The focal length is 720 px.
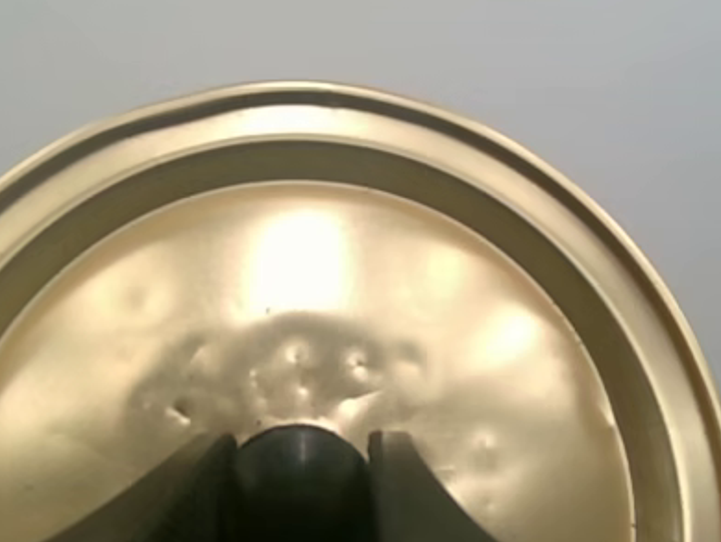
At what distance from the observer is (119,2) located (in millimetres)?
240

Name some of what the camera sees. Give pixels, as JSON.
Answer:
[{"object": "gold lid", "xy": [296, 269]}]

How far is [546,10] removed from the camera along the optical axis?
9.98 inches

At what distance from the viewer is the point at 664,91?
0.805 feet

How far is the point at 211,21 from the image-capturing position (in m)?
0.240

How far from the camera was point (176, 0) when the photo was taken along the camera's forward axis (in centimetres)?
24.3

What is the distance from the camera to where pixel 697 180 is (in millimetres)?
234

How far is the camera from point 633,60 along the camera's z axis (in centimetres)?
24.9

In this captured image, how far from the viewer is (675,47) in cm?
25.2
